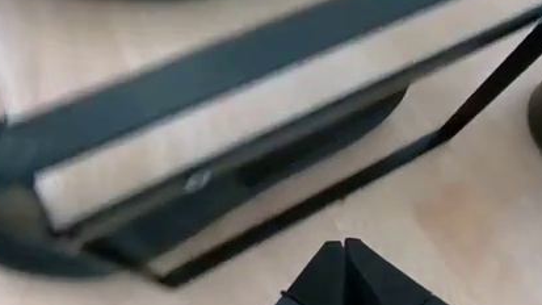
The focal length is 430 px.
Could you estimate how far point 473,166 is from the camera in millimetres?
278

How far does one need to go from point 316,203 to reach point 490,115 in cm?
14.4

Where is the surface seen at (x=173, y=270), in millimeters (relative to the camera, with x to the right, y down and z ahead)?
(-54, 65, 237)

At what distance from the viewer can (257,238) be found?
24.7 cm

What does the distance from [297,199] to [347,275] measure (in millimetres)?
175

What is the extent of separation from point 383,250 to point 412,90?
115 millimetres

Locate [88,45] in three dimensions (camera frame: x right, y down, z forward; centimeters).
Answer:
(-11.4, -6.7, 28.2)

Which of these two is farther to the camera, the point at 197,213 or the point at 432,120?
the point at 432,120

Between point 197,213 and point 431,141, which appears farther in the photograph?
point 431,141

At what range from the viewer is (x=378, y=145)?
0.905ft

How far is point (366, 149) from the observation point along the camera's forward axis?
274 mm

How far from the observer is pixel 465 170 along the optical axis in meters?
0.276

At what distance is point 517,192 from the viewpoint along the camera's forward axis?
27.2 cm

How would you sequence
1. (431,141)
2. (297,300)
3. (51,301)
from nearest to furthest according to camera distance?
(297,300)
(51,301)
(431,141)

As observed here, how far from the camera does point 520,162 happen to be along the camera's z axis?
0.926ft

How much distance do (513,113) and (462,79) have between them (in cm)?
4.4

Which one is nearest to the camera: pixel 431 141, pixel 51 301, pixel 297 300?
pixel 297 300

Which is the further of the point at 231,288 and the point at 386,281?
the point at 231,288

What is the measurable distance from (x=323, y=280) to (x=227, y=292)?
0.169m

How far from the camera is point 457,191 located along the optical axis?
0.883 feet

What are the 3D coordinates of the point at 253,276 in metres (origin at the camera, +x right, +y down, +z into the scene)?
(-0.009, 0.070, 0.239)

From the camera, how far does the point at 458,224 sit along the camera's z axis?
26.0cm

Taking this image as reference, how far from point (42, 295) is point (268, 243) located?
0.403 ft
